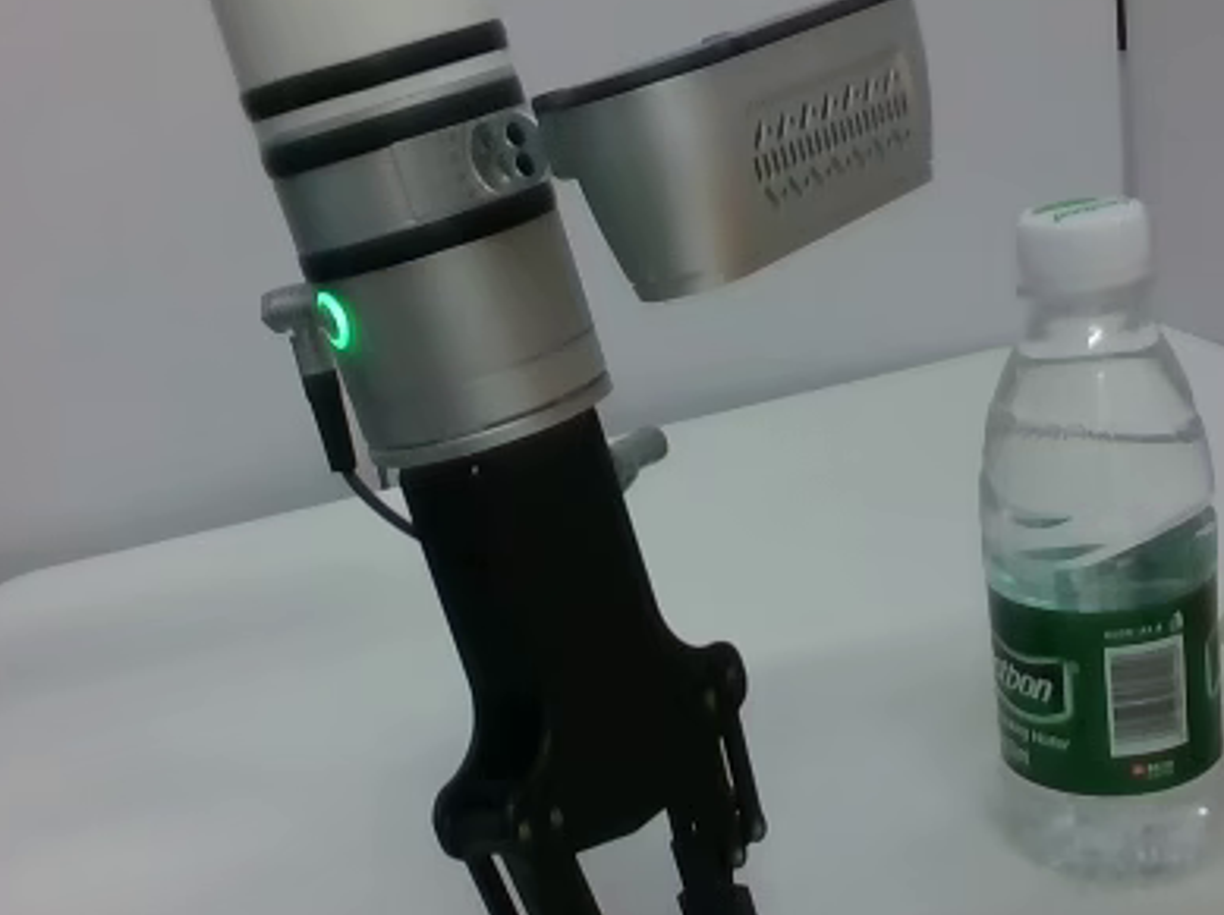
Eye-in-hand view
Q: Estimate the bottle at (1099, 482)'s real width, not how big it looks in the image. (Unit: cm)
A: 6 cm
